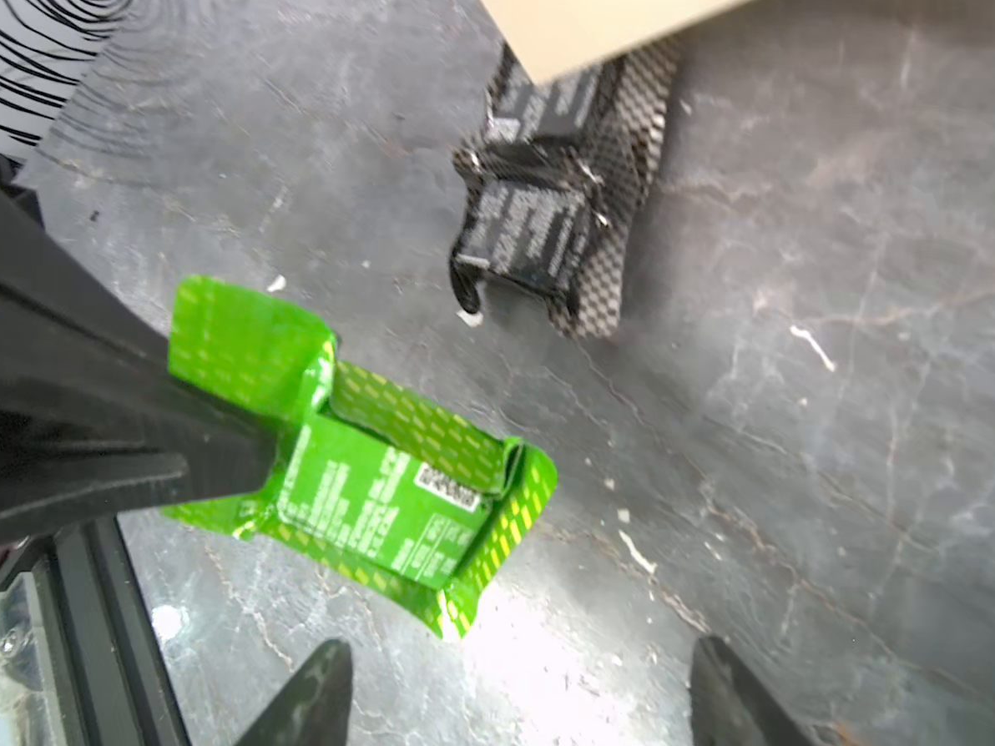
To wedge a folded napkin into the gap between the bright green cookie packet near (396,493) and the black packet near (558,163), which side of the bright green cookie packet near (396,493) should it go against, from the camera's view: left or right?
right
Scanning the photo from left to right, which object comes up first: the black packet near (558,163) or the bright green cookie packet near (396,493)?
the bright green cookie packet
